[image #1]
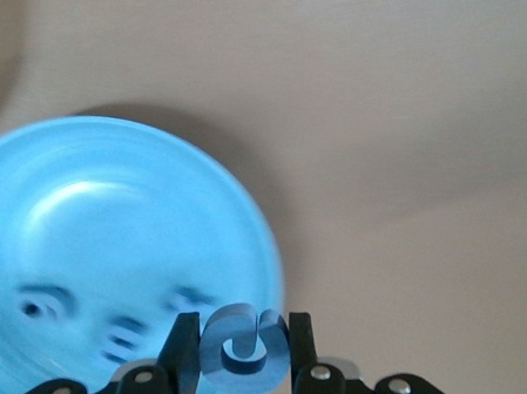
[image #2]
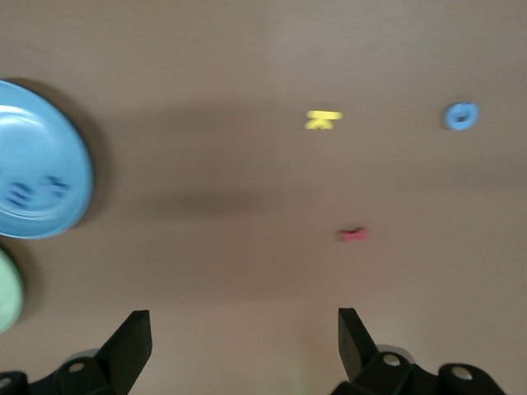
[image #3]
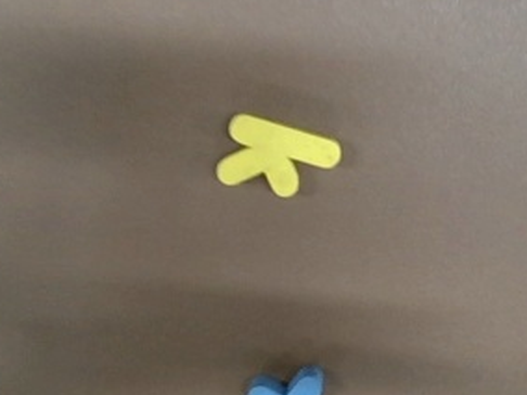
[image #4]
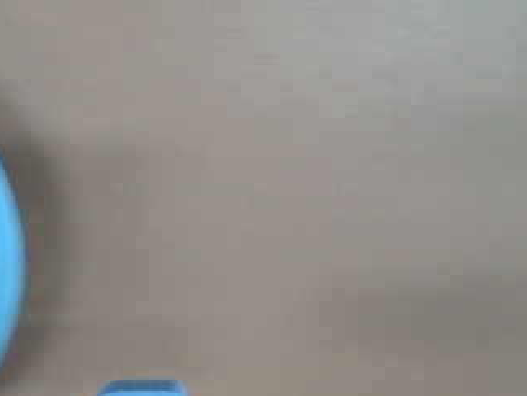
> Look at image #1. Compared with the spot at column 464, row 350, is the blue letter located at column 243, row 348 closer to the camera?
Yes.
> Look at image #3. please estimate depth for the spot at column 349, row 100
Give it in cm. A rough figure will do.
21cm.
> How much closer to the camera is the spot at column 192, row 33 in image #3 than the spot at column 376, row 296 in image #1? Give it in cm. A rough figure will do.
8cm.
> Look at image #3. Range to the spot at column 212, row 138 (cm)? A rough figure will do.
22cm.
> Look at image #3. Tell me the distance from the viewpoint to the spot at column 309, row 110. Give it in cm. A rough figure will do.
22cm.
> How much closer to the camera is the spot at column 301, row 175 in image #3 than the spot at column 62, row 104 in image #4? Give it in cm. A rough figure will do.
6cm.
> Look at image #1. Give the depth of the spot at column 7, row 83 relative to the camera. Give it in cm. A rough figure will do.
25cm.
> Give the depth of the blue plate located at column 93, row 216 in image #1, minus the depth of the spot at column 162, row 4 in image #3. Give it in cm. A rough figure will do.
6cm.
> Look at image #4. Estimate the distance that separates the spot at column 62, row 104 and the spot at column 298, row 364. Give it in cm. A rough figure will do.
17cm.
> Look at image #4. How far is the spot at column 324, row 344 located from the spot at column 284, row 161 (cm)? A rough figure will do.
9cm.
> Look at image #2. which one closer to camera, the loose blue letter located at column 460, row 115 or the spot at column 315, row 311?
The loose blue letter located at column 460, row 115.
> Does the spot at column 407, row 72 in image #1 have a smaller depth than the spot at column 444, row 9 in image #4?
Yes.
